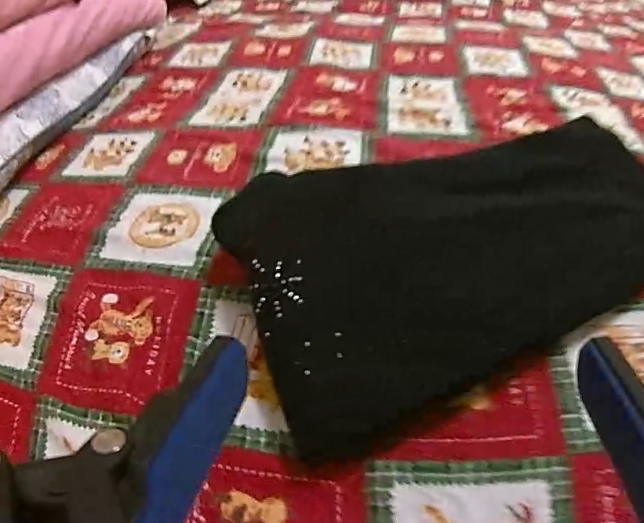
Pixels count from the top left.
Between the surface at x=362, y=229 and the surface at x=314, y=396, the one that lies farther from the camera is the surface at x=362, y=229.
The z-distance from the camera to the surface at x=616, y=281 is nine inches.
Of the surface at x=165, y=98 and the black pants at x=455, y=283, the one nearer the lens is the black pants at x=455, y=283.
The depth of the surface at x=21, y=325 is eleven inches.
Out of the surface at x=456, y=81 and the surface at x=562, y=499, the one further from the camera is the surface at x=456, y=81.
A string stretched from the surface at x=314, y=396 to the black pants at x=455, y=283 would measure four inches.
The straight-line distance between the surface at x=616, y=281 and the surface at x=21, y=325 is fourteen inches.
